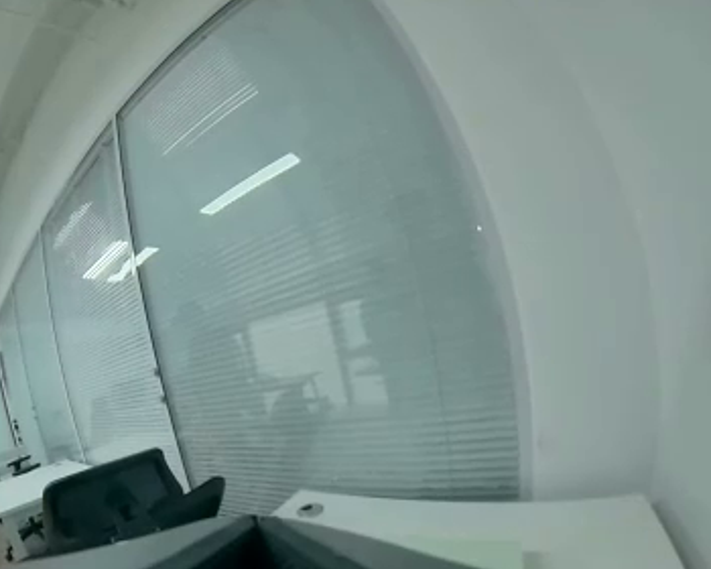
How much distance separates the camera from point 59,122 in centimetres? 133.2 centimetres.
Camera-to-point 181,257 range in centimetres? 89.4 centimetres.
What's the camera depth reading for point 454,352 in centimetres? 63.0 centimetres.
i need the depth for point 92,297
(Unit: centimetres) 110.1 centimetres.
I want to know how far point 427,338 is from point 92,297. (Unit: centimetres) 143.6 centimetres.
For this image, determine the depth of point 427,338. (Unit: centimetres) 64.9 centimetres.
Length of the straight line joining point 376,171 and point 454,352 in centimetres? 41.6 centimetres.
